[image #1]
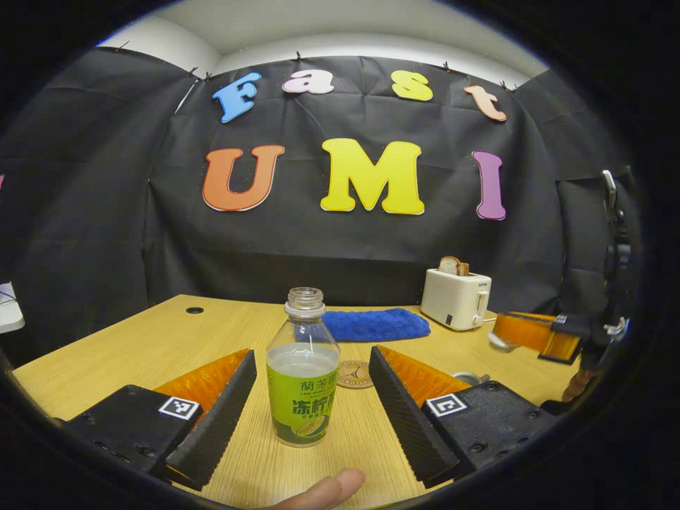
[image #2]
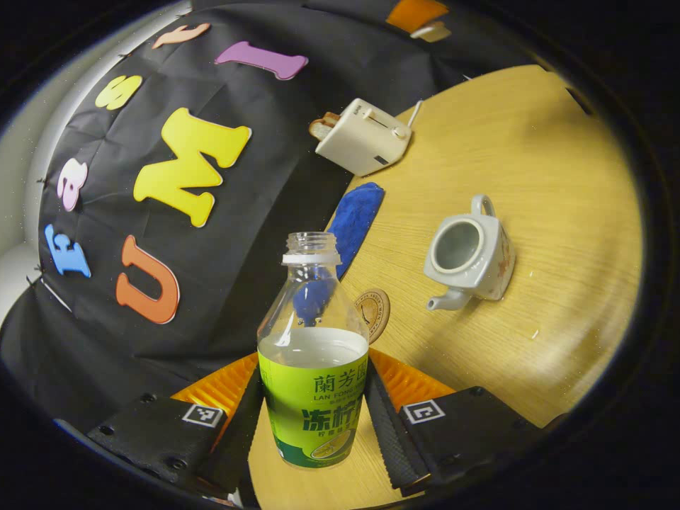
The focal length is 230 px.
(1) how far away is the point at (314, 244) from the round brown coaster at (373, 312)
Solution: 0.195 meters
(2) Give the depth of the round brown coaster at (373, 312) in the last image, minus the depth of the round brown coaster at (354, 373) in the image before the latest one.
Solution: -0.040 meters
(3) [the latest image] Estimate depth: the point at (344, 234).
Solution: 0.438 meters
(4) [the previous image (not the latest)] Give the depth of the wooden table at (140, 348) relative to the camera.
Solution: 0.249 meters
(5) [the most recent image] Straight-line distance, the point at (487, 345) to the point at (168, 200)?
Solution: 0.702 meters
